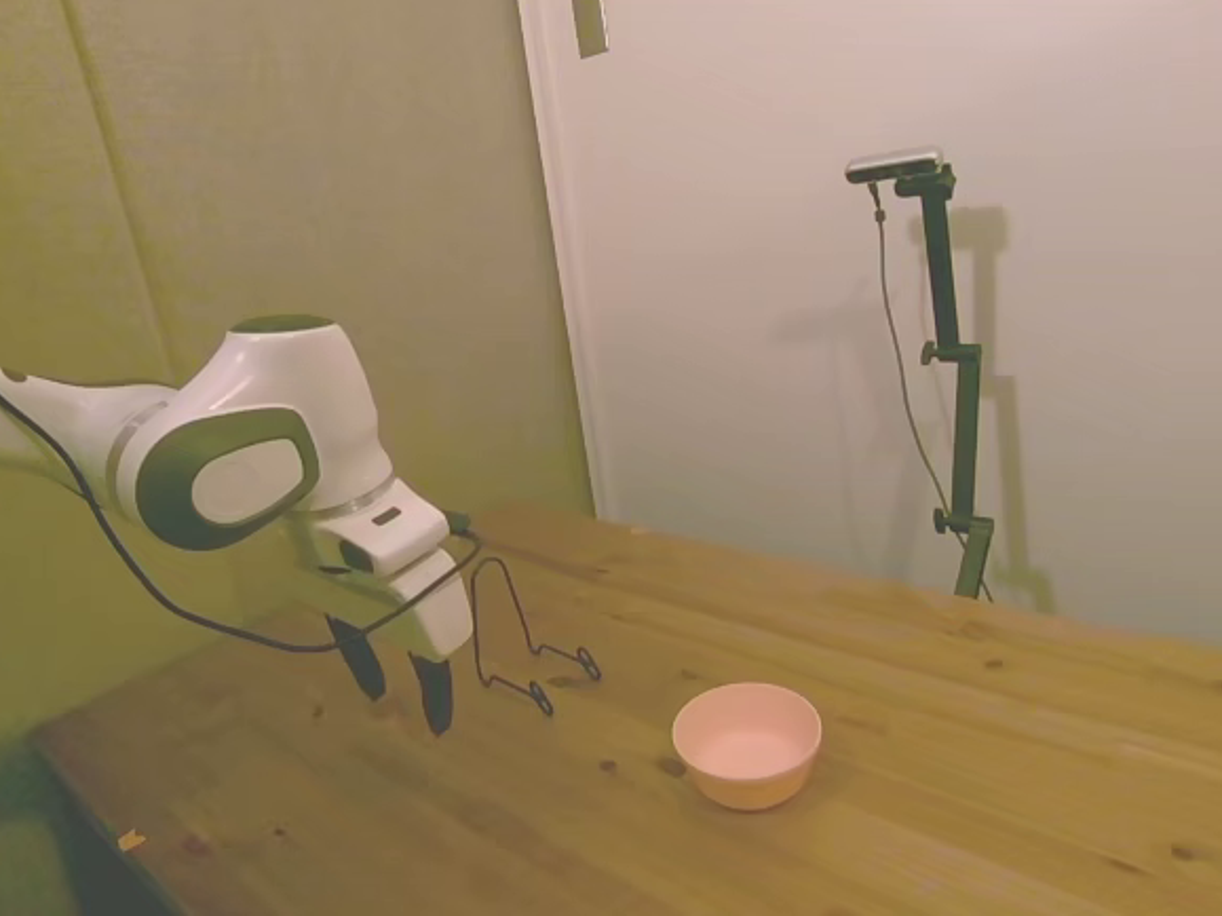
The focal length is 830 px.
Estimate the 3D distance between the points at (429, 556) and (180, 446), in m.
0.183
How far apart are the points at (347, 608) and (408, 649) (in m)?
0.064
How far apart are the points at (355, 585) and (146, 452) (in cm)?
19.8
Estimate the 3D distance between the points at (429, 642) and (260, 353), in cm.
23.3
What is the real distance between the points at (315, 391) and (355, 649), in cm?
26.1
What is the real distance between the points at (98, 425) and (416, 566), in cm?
23.0
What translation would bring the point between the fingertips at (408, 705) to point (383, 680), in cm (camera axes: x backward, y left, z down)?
-2.6, 2.9, -1.3
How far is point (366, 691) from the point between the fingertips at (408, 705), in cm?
4.3
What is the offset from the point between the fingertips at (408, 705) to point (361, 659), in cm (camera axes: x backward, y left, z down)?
-0.6, 4.2, -3.8
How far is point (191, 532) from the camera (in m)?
0.505
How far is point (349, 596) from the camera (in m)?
0.649
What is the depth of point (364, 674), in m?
0.715
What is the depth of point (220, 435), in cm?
50.6
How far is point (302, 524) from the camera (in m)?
0.593
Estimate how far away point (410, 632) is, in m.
0.610
